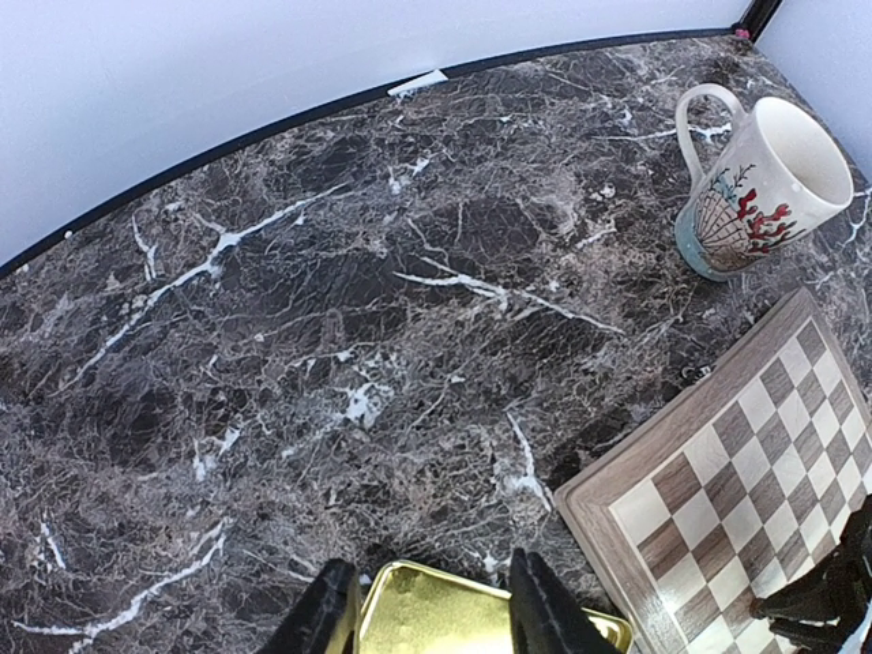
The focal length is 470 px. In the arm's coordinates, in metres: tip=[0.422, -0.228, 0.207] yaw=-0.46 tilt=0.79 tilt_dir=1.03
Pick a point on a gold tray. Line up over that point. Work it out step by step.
Gold tray: pixel (423, 609)
Spot straight below the gripper: (409, 529)
Gap right in the image: about 0.007 m
Gap up in the image: about -0.052 m
Image right, in the arm's axes = (cos(yaw), sin(yaw)) = (cos(-0.46), sin(-0.46)) = (0.896, -0.444)
Image up, in the arm's axes = (-sin(yaw), cos(yaw)) = (0.444, 0.896)
Move = gap right * image right + gap up * image up = 0.007 * (0.896, -0.444) + (-0.052) * (0.444, 0.896) = (-0.017, -0.050) m
Target = tip + move = (0.422, -0.228) + (-0.017, -0.050) = (0.405, -0.278) m
Distance to move = sqrt((-0.017)^2 + (-0.050)^2) = 0.053 m
Lined up before the move (within 0.02 m)? 0.053 >= 0.02, so no
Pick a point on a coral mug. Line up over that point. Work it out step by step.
Coral mug: pixel (780, 180)
Spot straight below the gripper: (409, 529)
Gap right in the image: about 0.221 m
Gap up in the image: about 0.178 m
Image right, in the arm's axes = (cos(yaw), sin(yaw)) = (cos(-0.46), sin(-0.46)) = (0.896, -0.444)
Image up, in the arm's axes = (-sin(yaw), cos(yaw)) = (0.444, 0.896)
Move = gap right * image right + gap up * image up = 0.221 * (0.896, -0.444) + 0.178 * (0.444, 0.896) = (0.277, 0.061) m
Target = tip + move = (0.422, -0.228) + (0.277, 0.061) = (0.699, -0.167) m
Distance to move = sqrt(0.277^2 + 0.061^2) = 0.284 m
Lined up before the move (within 0.02 m)? 0.284 >= 0.02, so no
